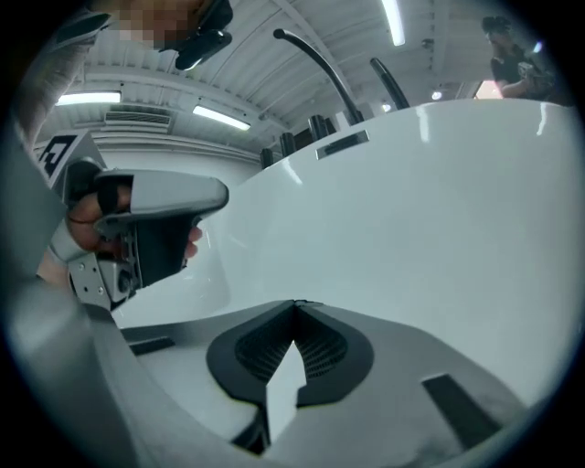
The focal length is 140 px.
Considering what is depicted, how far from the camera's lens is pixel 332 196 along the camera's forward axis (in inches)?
10.45

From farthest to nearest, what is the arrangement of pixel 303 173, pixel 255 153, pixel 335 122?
1. pixel 255 153
2. pixel 335 122
3. pixel 303 173

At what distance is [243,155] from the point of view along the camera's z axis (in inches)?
135.88

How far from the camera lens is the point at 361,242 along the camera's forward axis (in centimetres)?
23.7

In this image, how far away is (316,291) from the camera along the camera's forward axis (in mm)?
302

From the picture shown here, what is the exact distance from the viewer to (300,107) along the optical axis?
2.425m

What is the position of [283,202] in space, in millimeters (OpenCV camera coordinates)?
(-23, -75, 349)

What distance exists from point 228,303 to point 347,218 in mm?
550

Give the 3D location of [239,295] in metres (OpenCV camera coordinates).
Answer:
(-0.220, 0.263, 0.516)

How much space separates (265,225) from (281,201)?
3.50 inches

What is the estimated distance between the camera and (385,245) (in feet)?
0.690

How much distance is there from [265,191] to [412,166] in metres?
0.353

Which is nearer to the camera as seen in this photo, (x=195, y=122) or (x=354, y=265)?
(x=354, y=265)

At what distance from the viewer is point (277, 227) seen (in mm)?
370

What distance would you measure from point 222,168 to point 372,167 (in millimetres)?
3959

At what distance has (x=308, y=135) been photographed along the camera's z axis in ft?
10.754

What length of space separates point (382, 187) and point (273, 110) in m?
3.422

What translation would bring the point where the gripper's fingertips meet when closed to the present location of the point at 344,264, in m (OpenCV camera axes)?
(0.109, 0.012, 0.154)

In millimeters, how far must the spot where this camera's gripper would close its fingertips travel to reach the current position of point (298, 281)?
240

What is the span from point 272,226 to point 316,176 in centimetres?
17.8

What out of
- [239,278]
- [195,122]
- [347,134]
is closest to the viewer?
[347,134]

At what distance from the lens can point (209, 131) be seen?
2.503 m

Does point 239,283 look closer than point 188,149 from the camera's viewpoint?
Yes

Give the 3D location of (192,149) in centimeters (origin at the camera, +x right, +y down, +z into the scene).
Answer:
(-237.2, -195.1, 255.2)

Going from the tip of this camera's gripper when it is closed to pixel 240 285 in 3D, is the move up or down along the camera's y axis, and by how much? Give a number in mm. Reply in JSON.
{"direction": "down", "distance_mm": 160}

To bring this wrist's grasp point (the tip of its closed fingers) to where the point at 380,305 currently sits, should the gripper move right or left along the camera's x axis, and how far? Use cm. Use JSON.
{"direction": "right", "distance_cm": 17.1}

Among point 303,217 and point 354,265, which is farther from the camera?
point 303,217
